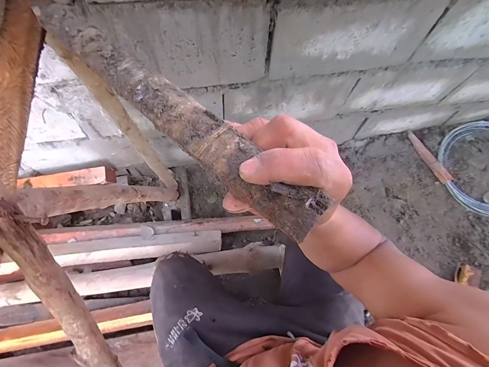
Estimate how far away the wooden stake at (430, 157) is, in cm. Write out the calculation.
Opposite edges: (407, 132), (451, 181)
True span ≈ 27.8 cm
Span in pixels = sqrt((451 - 407)^2 + (181 - 132)^2) = 66 px
Focal length ≈ 260 px
Depth = focal length * true span / span in pixels = 260 * 27.8 / 66 = 109.5 cm
